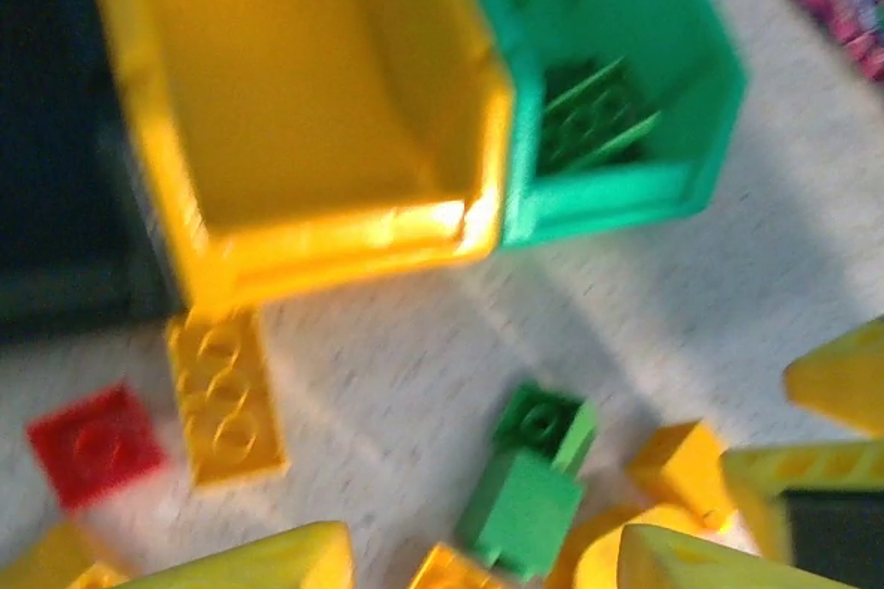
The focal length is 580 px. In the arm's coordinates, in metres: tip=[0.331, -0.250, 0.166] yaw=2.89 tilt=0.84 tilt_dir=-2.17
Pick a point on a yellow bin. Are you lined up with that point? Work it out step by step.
Yellow bin: pixel (319, 128)
Going straight down, the gripper lands at: (349, 535)
Error right in the image ≈ -0.029 m
Error up in the image ≈ 0.176 m
Image right, in the arm's axes = (cos(yaw), sin(yaw)) = (cos(2.89), sin(2.89)) = (-0.969, 0.249)
Image up, in the arm's axes = (-sin(yaw), cos(yaw)) = (-0.249, -0.969)
Move = error right × image right + error up × image up = -0.029 × (-0.969, 0.249) + 0.176 × (-0.249, -0.969) = (-0.016, -0.178) m
Goal = tip + move = (0.331, -0.250) + (-0.016, -0.178) = (0.315, -0.428) m
Length of the move = √((-0.016)² + (-0.178)²) = 0.179 m
Lined up (within 0.02 m)? 0.179 ≥ 0.02, so no
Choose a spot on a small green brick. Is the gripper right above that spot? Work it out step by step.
Small green brick: pixel (554, 424)
Going straight down, the gripper lands at: (349, 535)
Error right in the image ≈ 0.076 m
Error up in the image ≈ 0.045 m
Image right, in the arm's axes = (cos(yaw), sin(yaw)) = (cos(2.89), sin(2.89)) = (-0.969, 0.249)
Image up, in the arm's axes = (-sin(yaw), cos(yaw)) = (-0.249, -0.969)
Move = error right × image right + error up × image up = 0.076 × (-0.969, 0.249) + 0.045 × (-0.249, -0.969) = (-0.085, -0.025) m
Goal = tip + move = (0.331, -0.250) + (-0.085, -0.025) = (0.246, -0.275) m
Length of the move = √((-0.085)² + (-0.025)²) = 0.089 m
Lined up (within 0.02 m)? 0.089 ≥ 0.02, so no
